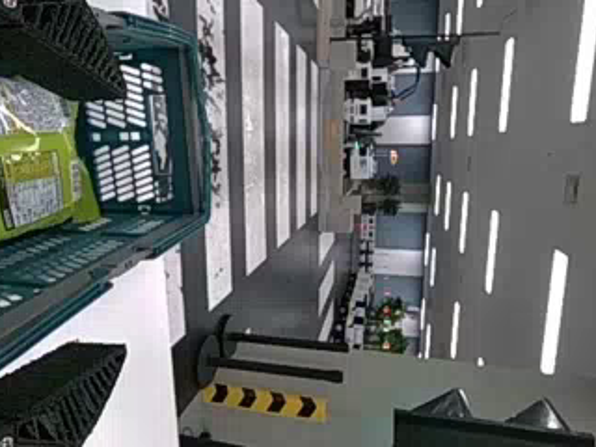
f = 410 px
the spot at pixel (274,146) or the spot at pixel (129,209) farther away: The spot at pixel (274,146).
the spot at pixel (241,401) depth from viewpoint: 8.3 feet.
the spot at pixel (248,120) distance from viewpoint: 10.6 feet.
